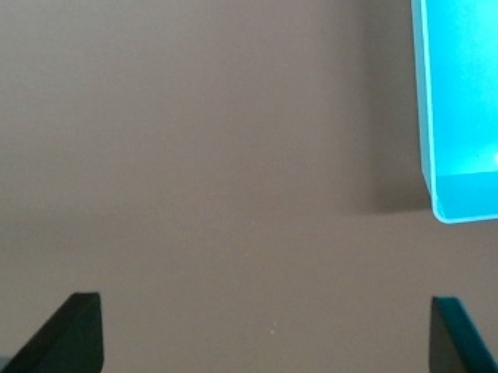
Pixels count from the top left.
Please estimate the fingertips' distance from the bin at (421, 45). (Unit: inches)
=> I estimate 14.2 inches.
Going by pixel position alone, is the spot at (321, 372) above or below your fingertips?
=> The spot at (321, 372) appears below the fingertips in the shot.
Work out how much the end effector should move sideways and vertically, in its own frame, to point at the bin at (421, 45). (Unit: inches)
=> The gripper should go 4.4 inches right and 2.9 inches up.
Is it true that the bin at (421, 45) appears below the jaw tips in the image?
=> No.
